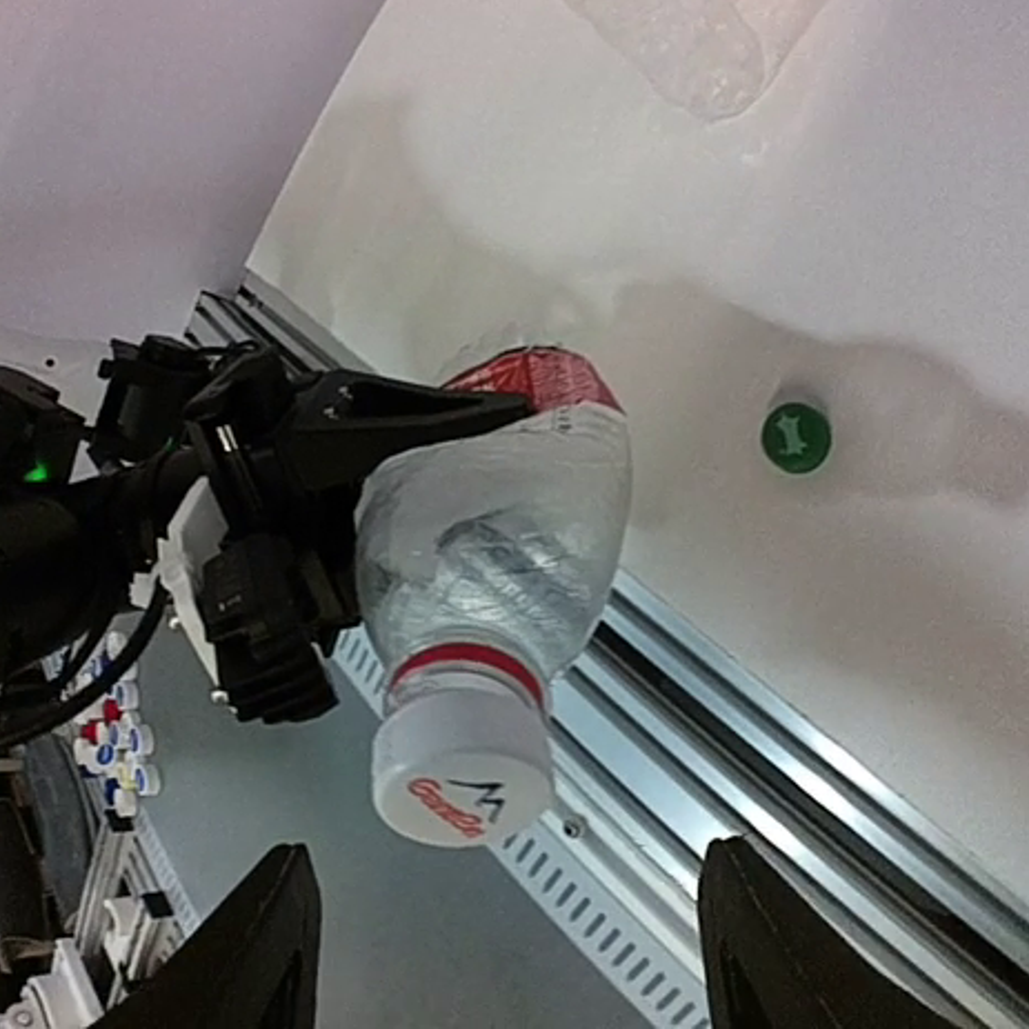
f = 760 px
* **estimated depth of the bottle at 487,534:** 17.6 centimetres
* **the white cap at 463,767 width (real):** 2.9 centimetres
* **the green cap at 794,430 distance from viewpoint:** 30.3 centimetres
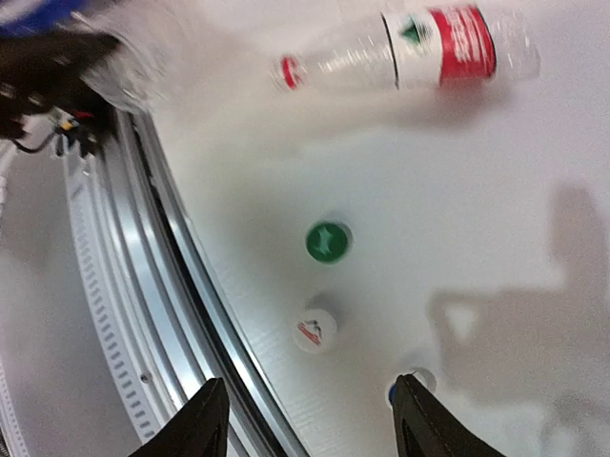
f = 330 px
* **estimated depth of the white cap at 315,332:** 22.3 centimetres
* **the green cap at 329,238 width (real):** 3.2 centimetres
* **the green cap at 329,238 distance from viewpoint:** 23.6 centimetres
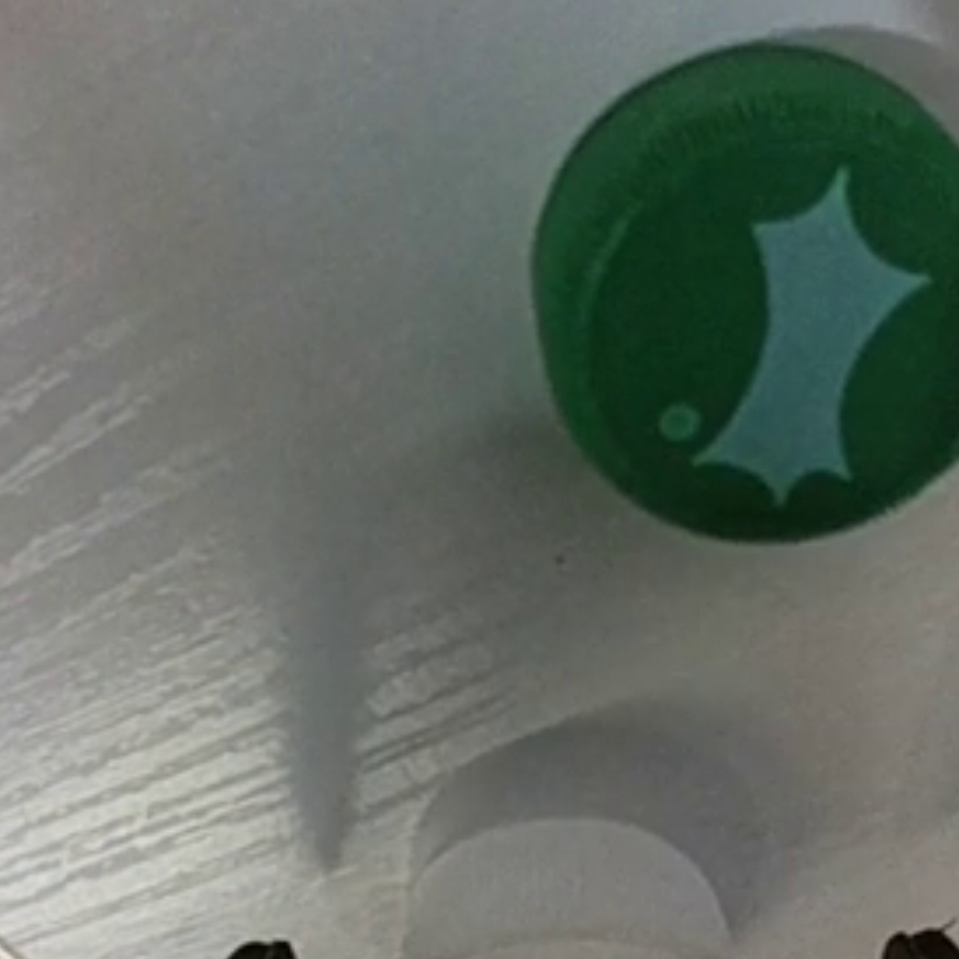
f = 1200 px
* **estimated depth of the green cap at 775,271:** 6.7 centimetres
